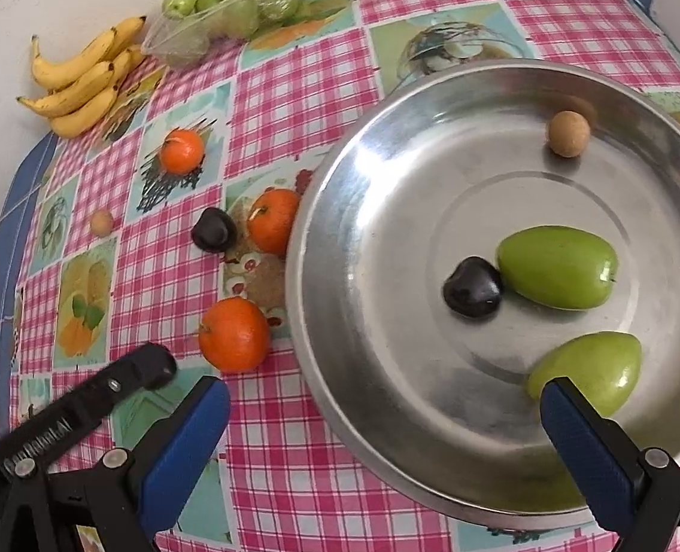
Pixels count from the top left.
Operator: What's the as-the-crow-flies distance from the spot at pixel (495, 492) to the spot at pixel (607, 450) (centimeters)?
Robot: 8.0cm
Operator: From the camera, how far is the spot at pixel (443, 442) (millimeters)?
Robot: 151mm
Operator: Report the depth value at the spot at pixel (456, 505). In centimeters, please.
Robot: 11.7cm
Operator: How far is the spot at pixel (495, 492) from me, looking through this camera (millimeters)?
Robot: 122mm
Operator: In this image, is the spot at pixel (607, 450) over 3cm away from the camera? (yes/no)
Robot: yes
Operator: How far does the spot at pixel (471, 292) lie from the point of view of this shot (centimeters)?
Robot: 15.2cm
